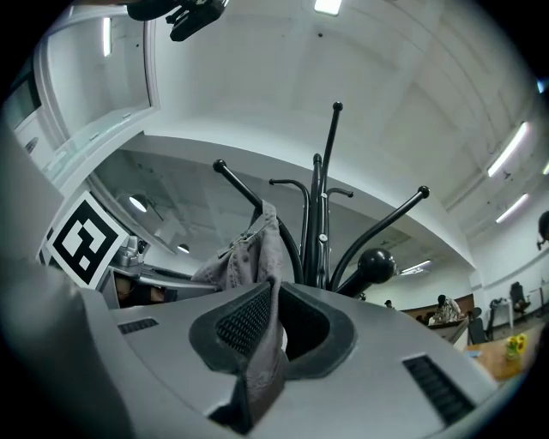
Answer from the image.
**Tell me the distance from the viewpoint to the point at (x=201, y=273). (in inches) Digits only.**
5.9

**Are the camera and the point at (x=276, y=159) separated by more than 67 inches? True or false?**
False

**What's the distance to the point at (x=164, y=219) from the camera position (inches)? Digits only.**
125.5

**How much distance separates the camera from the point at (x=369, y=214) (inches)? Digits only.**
40.3

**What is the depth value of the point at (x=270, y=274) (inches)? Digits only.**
4.3

